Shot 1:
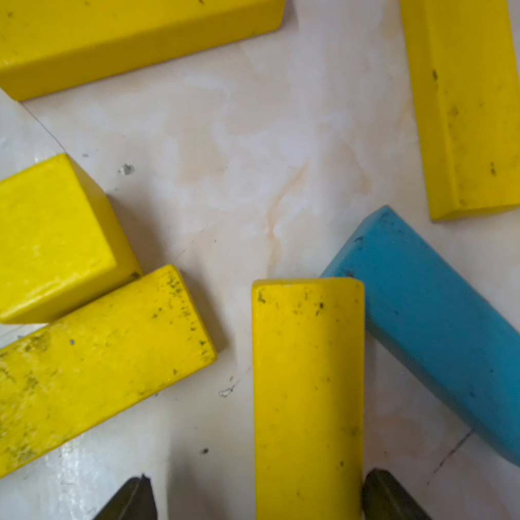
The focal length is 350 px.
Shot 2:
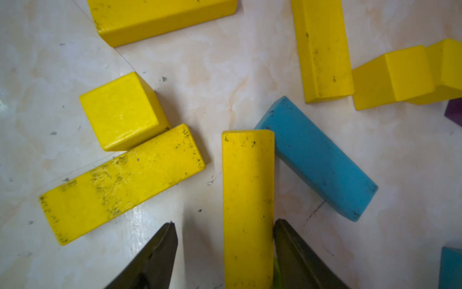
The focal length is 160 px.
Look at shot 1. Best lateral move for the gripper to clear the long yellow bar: left.
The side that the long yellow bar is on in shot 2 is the right.
